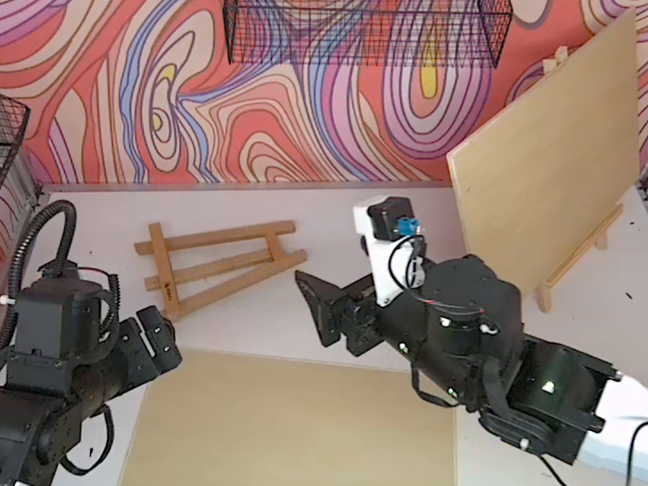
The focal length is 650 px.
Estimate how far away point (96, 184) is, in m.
1.261
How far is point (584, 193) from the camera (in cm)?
98.7
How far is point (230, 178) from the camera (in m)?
1.258
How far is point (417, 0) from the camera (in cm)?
98.7
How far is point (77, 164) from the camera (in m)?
1.224
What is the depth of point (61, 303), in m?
0.507
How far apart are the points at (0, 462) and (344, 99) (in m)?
0.837
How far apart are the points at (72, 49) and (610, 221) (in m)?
0.913
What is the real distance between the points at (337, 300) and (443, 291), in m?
0.118
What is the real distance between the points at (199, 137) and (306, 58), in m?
0.252
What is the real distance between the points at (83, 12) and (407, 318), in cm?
74.8
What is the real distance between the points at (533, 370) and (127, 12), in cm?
81.1
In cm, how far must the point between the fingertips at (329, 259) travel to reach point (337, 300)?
9.9
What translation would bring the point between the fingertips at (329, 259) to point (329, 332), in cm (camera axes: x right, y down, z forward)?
-0.2, 6.5, -7.6
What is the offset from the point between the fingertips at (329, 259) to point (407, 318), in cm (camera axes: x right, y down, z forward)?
6.5, 5.0, -10.4
